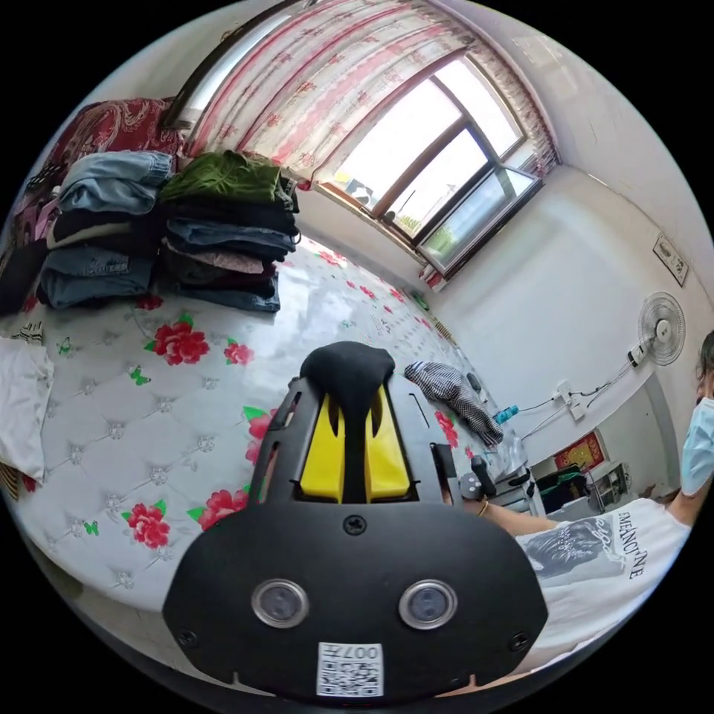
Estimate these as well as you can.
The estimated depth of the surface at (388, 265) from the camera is 201.8 centimetres.
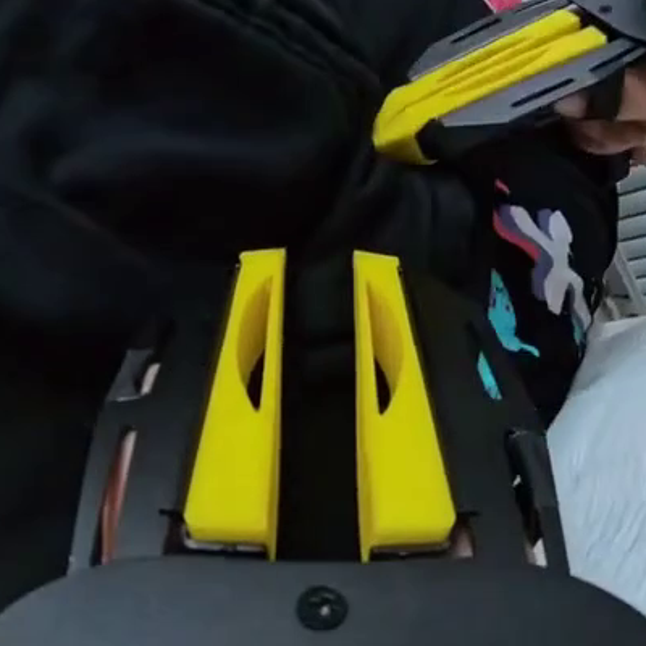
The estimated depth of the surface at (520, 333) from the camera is 28.2 centimetres.
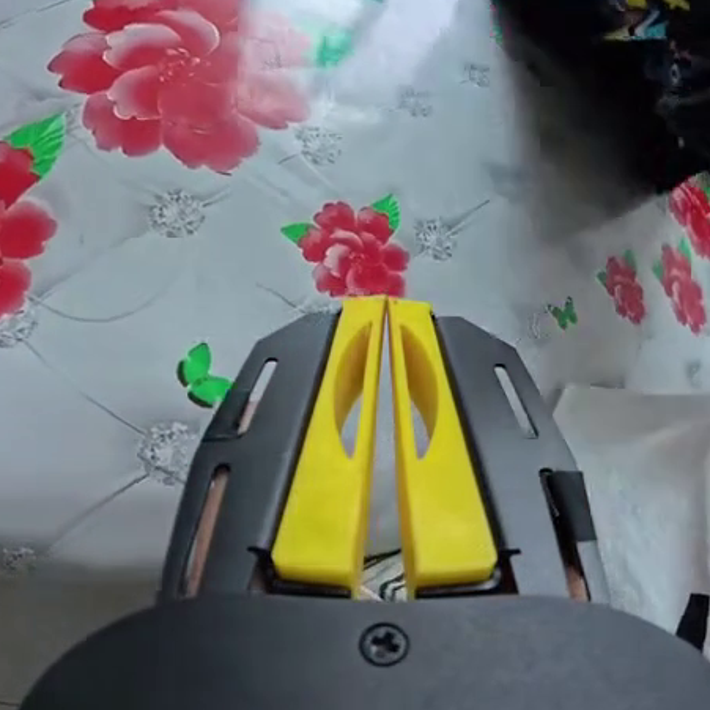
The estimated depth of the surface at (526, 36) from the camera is 47.9 centimetres.
